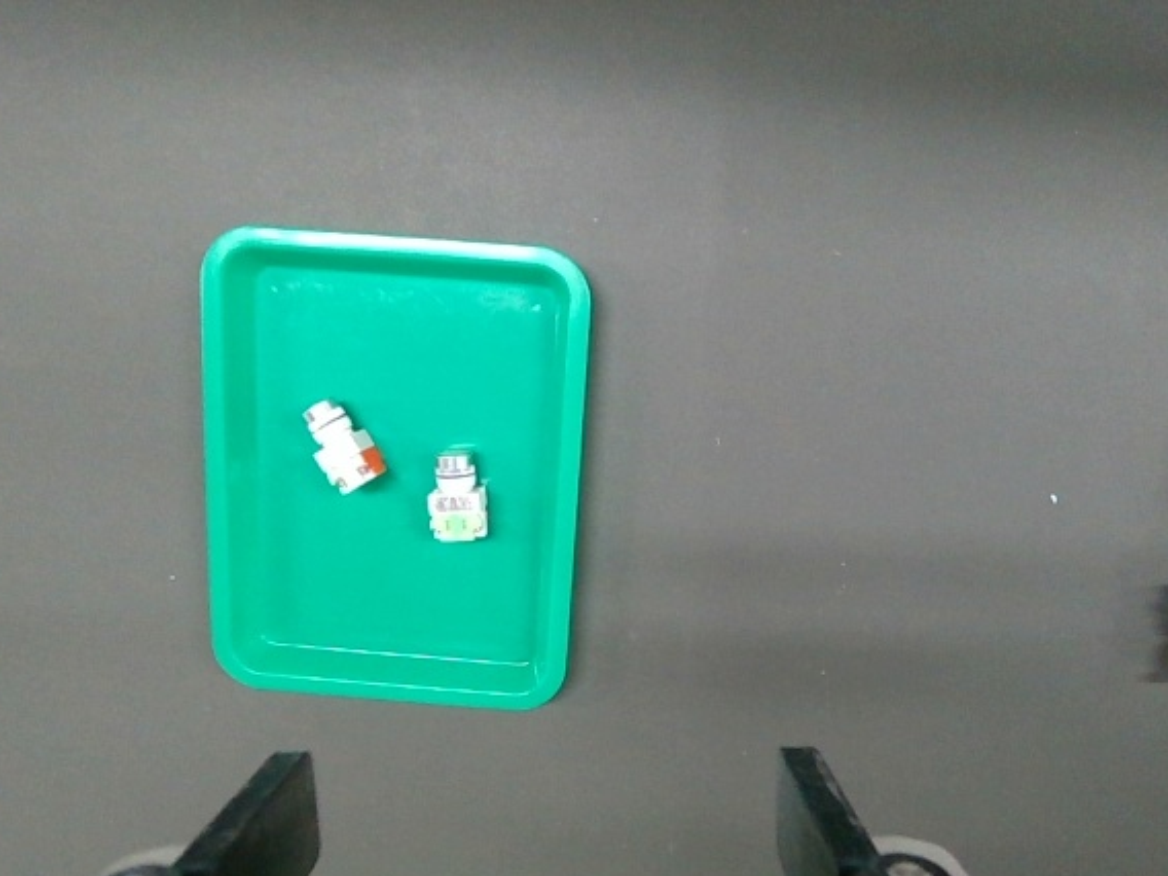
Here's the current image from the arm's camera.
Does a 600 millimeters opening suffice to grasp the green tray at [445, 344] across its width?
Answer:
Yes
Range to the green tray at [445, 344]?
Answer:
Approx. 566 millimeters
